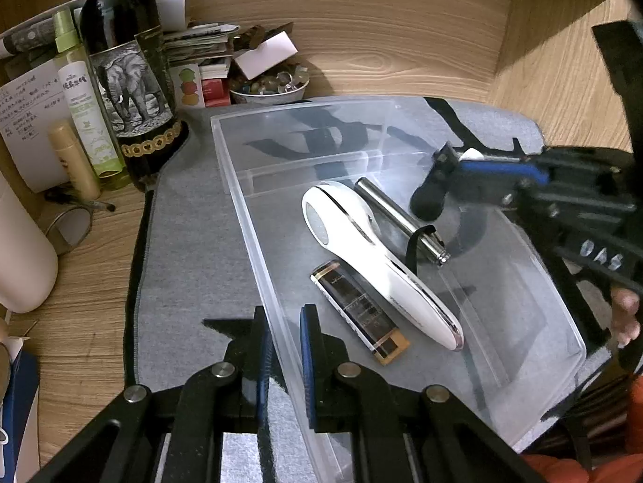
which one is more distant the grey-matted worktop or the black-and-gold bar the grey-matted worktop
Would you mind estimating how wide the black-and-gold bar is? 2.2 cm
What's the straight distance from the steel cylinder at (400,219) over to the grey-matted worktop at (193,244)? 16.8 cm
